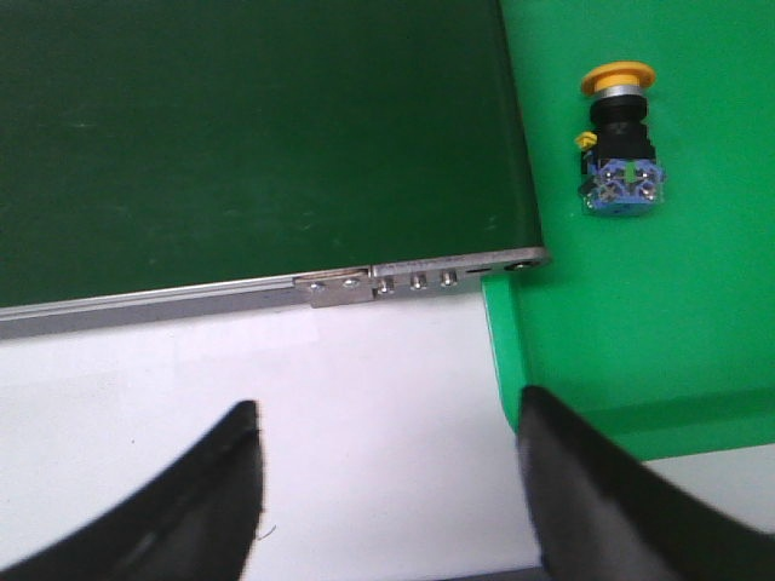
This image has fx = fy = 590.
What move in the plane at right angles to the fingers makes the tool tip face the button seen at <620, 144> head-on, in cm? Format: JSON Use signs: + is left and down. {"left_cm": -12.2, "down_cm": -2.4}
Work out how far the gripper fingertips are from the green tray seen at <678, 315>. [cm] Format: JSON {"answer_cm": 26.7}
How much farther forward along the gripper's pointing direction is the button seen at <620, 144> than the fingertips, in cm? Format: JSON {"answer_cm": 22.8}
